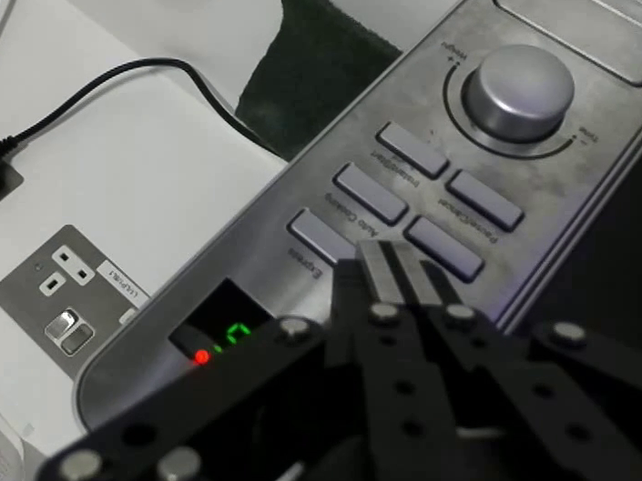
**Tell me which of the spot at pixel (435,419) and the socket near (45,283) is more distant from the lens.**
The socket near (45,283).

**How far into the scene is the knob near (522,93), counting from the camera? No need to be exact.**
20 cm.

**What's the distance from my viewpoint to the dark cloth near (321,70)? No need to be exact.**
39 cm.

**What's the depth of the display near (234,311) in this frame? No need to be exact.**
17 cm.

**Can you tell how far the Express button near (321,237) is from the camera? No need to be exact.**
19 cm.

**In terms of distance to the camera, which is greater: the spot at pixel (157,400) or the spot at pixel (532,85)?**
The spot at pixel (532,85).

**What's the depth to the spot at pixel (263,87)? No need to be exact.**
43 cm.

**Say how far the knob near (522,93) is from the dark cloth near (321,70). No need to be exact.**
21 cm.

